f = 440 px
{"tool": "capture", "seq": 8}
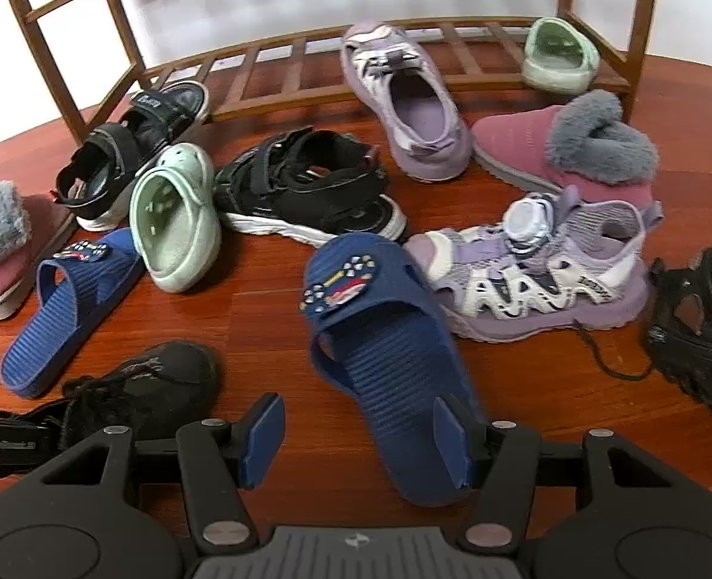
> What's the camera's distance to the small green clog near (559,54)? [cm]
~39.6 centimeters
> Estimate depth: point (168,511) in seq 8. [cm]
~23.7 centimeters
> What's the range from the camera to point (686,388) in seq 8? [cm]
~25.0 centimeters
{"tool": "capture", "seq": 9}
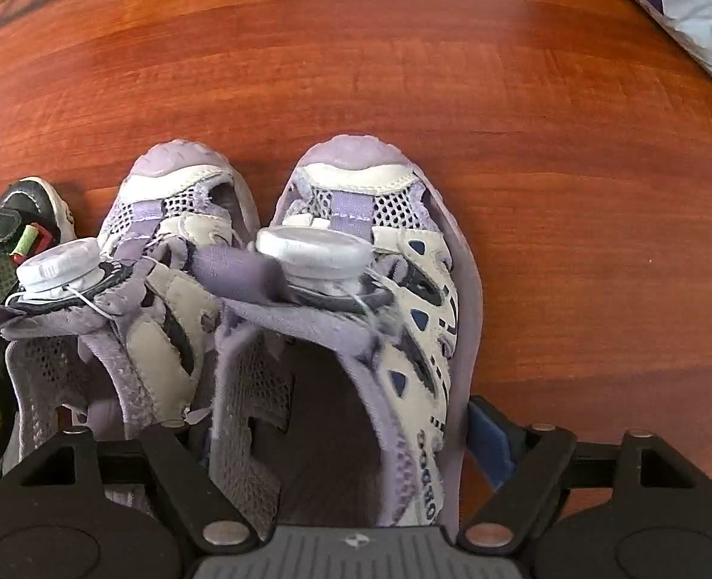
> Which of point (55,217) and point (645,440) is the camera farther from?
point (55,217)
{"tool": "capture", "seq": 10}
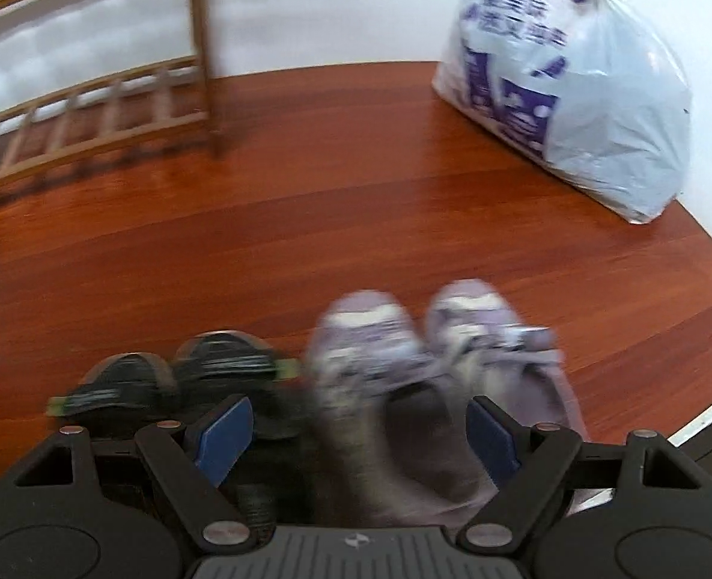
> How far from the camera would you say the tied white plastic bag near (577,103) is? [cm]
~40.2 centimeters
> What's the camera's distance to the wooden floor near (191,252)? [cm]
~38.9 centimeters
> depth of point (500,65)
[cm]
~41.8 centimeters
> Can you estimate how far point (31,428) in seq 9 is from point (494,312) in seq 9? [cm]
~19.7 centimeters
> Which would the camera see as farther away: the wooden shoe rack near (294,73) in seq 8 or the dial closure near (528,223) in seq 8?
the wooden shoe rack
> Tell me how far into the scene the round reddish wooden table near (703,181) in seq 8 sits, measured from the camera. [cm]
~38.5 centimeters
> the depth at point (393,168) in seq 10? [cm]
~49.5 centimeters
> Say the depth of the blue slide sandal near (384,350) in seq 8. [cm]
~26.4 centimeters
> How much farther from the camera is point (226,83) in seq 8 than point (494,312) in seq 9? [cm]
41.3 centimeters
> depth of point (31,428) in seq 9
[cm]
~11.7 centimeters
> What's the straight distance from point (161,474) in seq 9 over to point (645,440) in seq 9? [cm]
~9.6 centimeters
